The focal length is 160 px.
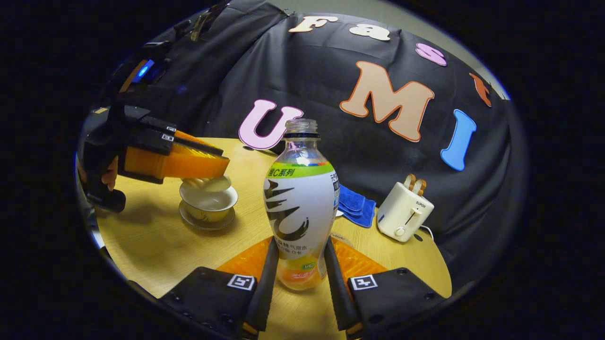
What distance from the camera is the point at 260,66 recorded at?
709mm

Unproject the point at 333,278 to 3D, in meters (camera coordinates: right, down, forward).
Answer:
(0.021, 0.080, 0.077)

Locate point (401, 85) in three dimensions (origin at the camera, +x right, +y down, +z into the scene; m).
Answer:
(0.456, -0.465, 0.476)

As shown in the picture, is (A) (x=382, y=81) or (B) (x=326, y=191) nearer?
(B) (x=326, y=191)

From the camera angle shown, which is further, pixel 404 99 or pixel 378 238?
pixel 404 99

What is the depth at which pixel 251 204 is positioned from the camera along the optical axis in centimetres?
32.6

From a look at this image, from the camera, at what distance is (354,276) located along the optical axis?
0.074 meters

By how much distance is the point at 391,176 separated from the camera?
653 mm

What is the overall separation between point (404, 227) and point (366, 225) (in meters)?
0.122

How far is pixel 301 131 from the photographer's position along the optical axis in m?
0.109

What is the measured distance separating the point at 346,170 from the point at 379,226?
0.395m

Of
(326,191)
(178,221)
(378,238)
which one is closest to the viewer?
(326,191)

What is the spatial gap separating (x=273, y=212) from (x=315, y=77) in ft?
2.665

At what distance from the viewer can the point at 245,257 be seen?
0.316ft

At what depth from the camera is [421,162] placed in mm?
574

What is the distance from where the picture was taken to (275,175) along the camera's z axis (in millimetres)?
102

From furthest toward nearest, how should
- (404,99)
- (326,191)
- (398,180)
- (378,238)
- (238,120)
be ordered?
(238,120)
(398,180)
(404,99)
(378,238)
(326,191)

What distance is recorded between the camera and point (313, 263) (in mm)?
115

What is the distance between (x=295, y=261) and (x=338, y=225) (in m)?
0.303

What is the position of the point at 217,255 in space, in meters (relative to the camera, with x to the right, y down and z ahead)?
(-0.121, 0.131, 0.158)

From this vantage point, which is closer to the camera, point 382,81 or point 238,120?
point 382,81

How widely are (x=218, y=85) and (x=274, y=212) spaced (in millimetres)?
1081

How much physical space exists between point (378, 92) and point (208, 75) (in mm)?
990
